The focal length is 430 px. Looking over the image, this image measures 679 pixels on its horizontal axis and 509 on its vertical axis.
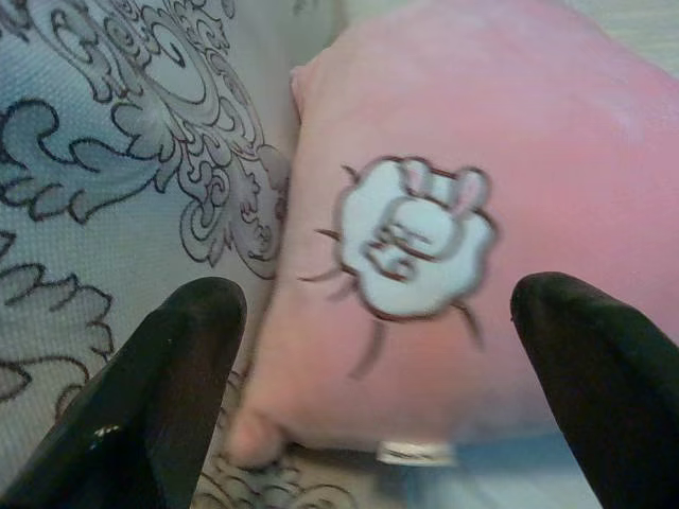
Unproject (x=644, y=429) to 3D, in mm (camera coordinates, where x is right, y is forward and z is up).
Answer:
(44, 62, -25)

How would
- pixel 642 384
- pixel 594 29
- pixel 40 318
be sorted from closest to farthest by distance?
1. pixel 642 384
2. pixel 40 318
3. pixel 594 29

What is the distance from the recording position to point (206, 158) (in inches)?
7.23

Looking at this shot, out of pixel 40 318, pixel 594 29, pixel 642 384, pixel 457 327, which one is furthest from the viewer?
pixel 594 29

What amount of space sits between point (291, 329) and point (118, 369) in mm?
118

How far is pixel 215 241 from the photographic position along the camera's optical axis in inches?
7.00

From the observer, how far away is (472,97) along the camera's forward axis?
8.74 inches

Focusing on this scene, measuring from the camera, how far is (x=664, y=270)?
0.156 meters

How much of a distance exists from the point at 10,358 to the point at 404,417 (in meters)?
0.124

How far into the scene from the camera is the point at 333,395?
16.8 cm

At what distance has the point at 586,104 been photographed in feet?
0.679

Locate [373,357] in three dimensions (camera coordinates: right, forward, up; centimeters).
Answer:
(1.2, 16.4, -3.9)

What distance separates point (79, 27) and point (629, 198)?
0.682ft

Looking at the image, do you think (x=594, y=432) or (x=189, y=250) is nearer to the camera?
(x=594, y=432)

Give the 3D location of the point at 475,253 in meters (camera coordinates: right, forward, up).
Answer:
(0.052, 0.169, 0.000)

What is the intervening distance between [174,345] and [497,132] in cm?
18.0

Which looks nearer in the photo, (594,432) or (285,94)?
(594,432)

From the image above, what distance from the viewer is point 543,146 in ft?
0.625

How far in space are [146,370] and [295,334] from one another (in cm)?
11.7

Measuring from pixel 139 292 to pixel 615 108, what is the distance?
0.222 metres

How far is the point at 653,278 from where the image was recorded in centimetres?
15.5

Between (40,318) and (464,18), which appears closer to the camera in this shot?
(40,318)

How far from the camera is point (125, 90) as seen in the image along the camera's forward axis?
0.143 metres
